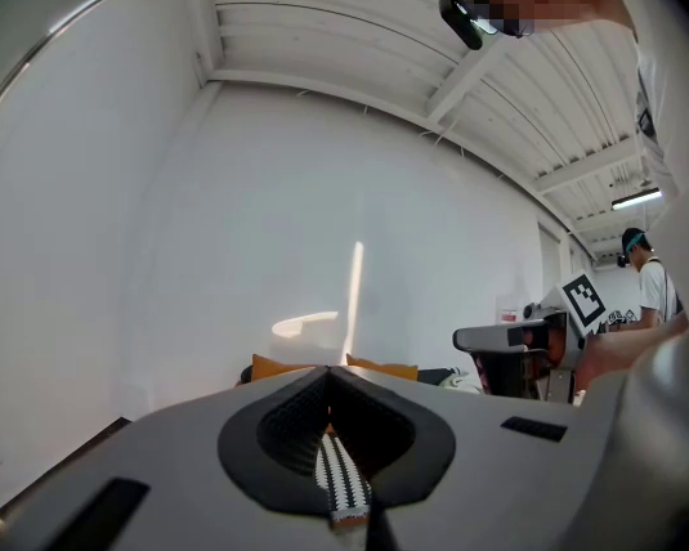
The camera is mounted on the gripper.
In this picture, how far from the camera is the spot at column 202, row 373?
87.7cm
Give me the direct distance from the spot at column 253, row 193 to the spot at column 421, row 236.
118.5cm
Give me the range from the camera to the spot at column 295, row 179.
114.5cm
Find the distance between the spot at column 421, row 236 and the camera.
137.5cm
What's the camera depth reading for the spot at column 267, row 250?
106.1cm
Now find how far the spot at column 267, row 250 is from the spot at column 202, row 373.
82.4cm
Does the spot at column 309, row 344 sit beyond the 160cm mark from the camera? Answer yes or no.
No
